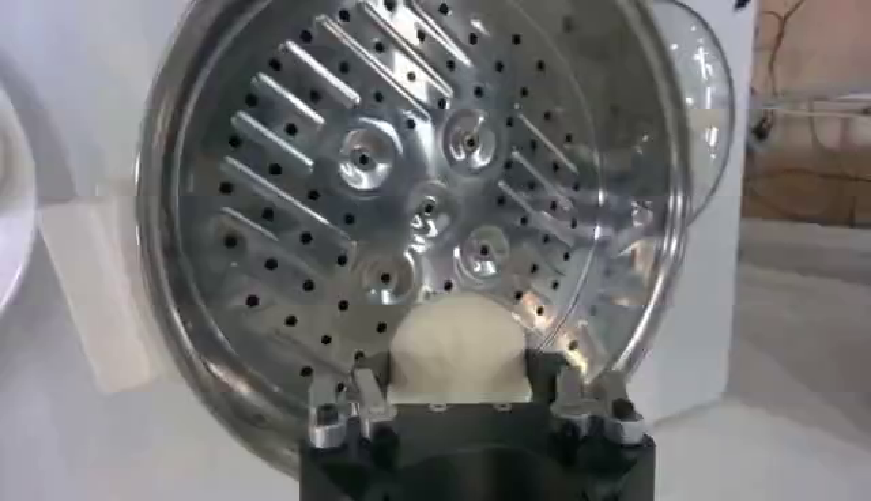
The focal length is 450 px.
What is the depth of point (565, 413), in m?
0.129
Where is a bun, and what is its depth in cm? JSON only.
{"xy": [459, 358], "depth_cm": 19.4}
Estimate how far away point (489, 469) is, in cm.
10.6
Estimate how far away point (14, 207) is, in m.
0.291
